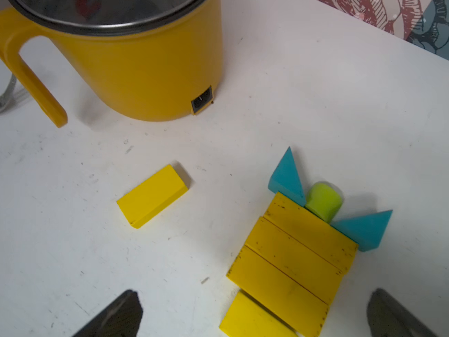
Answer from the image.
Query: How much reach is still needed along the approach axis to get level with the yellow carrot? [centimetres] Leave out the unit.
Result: 9.8
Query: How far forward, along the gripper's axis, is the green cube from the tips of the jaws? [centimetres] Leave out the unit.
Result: 13.3
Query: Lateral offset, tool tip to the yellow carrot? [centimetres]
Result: 3.6 right
